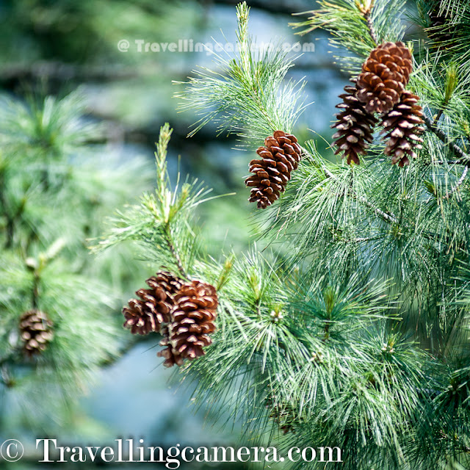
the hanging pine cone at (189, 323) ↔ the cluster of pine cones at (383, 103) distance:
309 mm
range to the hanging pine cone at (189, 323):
861 mm
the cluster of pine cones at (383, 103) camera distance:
823 mm
